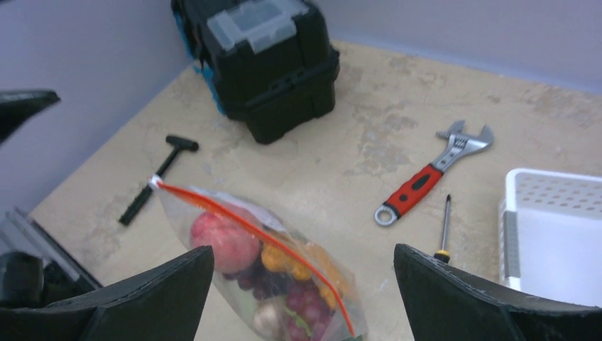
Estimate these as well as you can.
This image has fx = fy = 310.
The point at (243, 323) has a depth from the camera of 43cm.
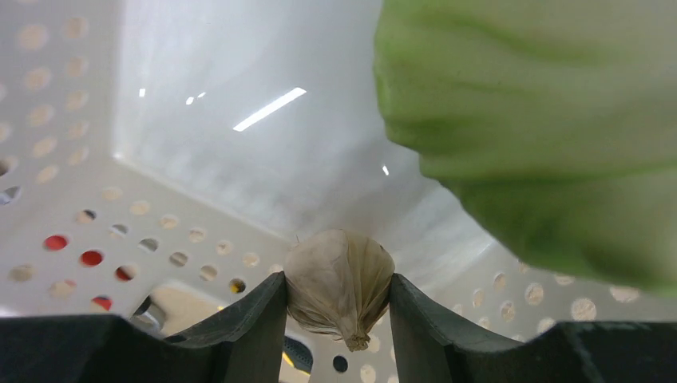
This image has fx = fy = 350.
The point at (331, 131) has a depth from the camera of 15cm.
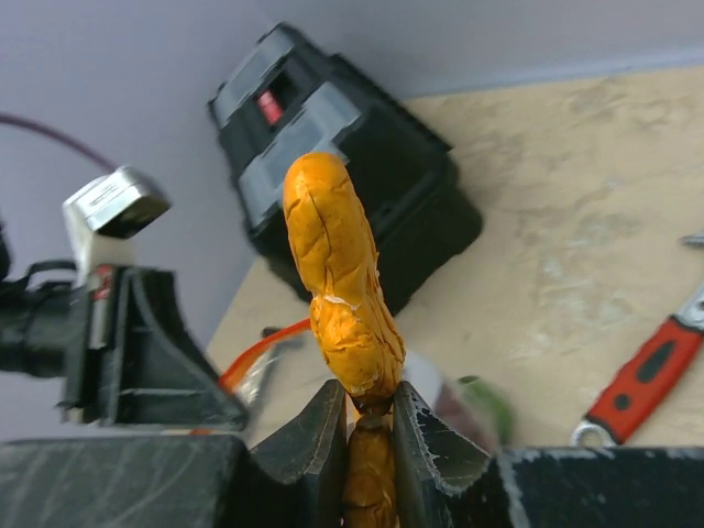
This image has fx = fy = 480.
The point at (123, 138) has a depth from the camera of 72cm.
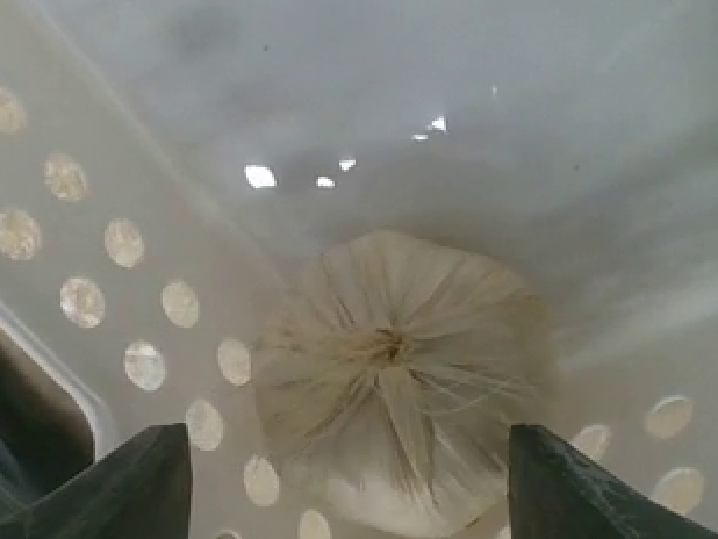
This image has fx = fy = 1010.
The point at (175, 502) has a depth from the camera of 13cm.
